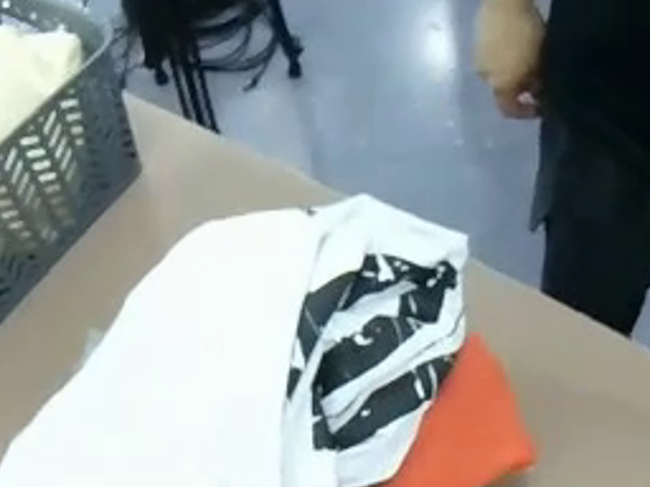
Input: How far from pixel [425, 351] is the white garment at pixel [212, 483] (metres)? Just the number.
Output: 0.12
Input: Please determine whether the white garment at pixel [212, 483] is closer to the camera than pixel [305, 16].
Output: Yes
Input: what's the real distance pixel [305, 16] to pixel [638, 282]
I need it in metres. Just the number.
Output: 1.33
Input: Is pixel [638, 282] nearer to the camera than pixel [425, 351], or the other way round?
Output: pixel [425, 351]
